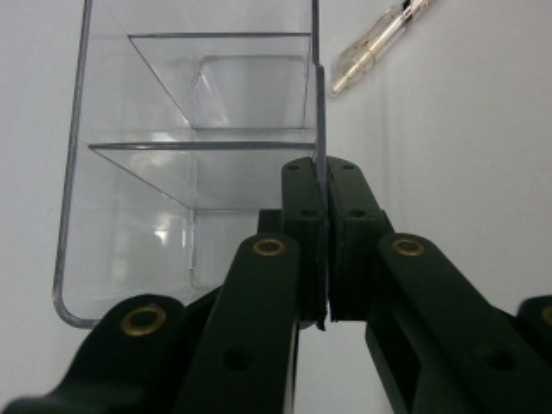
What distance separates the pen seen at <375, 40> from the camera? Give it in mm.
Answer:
Roughly 198 millimetres
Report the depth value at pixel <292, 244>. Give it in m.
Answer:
Roughly 0.077 metres
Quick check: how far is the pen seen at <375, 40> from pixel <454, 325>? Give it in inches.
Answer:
Roughly 7.1 inches
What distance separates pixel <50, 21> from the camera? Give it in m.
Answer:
Roughly 0.218 metres
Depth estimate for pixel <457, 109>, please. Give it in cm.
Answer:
Roughly 18.9 centimetres
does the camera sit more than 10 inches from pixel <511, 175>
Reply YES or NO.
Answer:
NO
